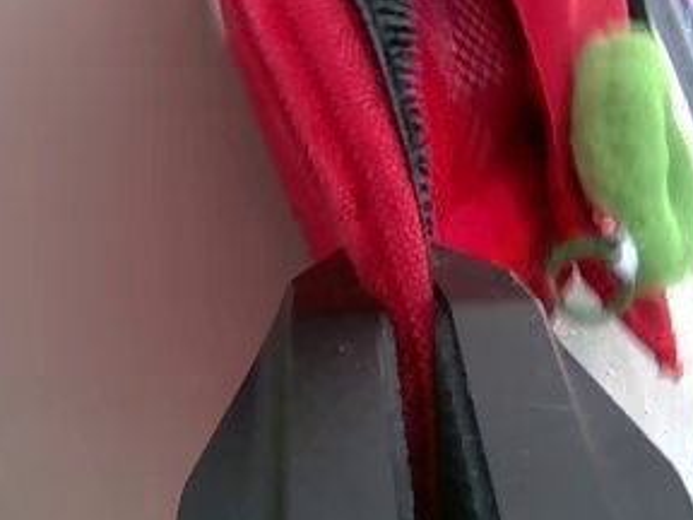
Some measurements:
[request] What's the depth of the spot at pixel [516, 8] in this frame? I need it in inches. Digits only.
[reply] 8.5
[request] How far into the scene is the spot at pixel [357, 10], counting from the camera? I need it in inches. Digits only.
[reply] 3.1
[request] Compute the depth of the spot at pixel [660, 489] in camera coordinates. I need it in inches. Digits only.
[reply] 2.5
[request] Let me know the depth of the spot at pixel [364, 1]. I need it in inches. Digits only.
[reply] 3.1
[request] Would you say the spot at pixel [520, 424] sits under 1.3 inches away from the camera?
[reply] Nope
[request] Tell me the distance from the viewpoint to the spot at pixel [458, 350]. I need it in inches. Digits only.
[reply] 2.8
